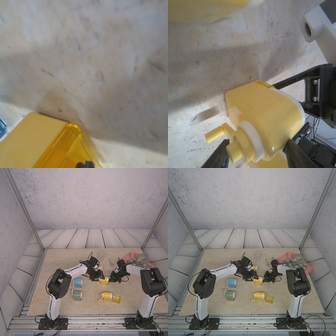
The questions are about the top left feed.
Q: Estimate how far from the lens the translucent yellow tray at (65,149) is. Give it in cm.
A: 10.2 cm
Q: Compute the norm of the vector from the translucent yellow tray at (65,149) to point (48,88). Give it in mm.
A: 37 mm
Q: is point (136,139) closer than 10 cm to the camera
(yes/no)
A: yes
